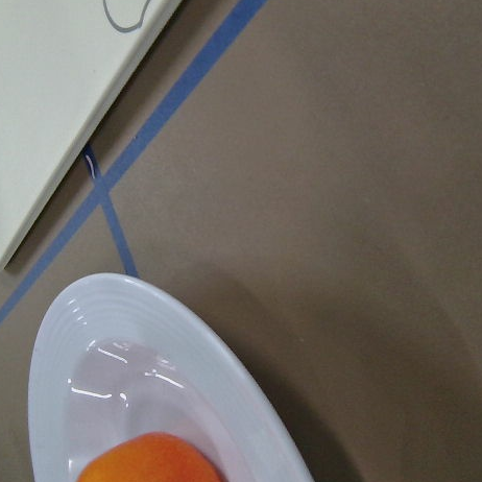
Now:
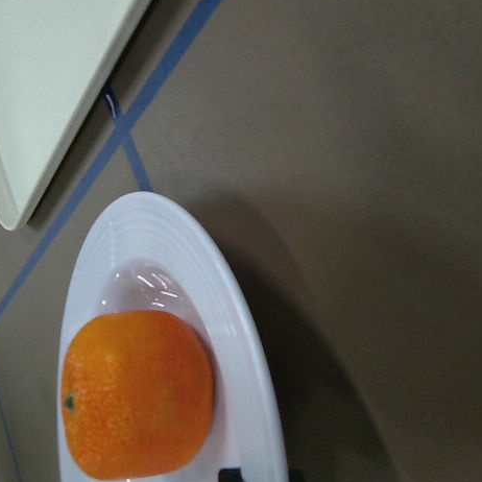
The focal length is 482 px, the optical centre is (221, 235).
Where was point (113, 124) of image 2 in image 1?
[92, 184]
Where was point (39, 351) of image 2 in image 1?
[13, 396]
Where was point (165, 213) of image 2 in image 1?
[141, 291]
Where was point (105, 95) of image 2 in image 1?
[85, 155]
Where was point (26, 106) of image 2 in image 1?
[6, 155]
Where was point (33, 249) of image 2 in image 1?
[10, 295]
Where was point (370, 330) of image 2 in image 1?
[340, 412]
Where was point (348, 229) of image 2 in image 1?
[319, 313]
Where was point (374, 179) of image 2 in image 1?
[343, 269]
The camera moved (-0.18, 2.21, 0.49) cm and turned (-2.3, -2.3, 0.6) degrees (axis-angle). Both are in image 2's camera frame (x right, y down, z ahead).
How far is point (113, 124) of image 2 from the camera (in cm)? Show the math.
Same point in image 1: (92, 184)
Lens distortion: small
Without the rotation = (92, 184) rotated by (2.3, 2.3, -0.6) degrees = (111, 166)
Shift in y = 166 − 124 = 42 px
Pixels from centre = 166 − 235 = -69 px
Depth = (focal length × move down − pixels from centre × move ahead) ÷ shift = (482 × 2.21 − (-69) × 0.49) ÷ 42 = (1065.22 − (-33.81)) ÷ 42 = 1099.03 ÷ 42 = 26.2 cm
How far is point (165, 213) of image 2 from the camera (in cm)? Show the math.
Same point in image 1: (141, 291)
Lens distortion: small
Without the rotation = (141, 291) rotated by (2.3, 2.3, -0.6) degrees = (162, 272)
Shift in y = 272 − 213 = 59 px
Pixels from centre = 272 − 235 = 37 px
Depth = (focal length × move down − pixels from centre × move ahead) ÷ shift = (482 × 2.21 − 37 × 0.49) ÷ 59 = (1065.22 − 18.13) ÷ 59 = 1047.09 ÷ 59 = 17.7 cm
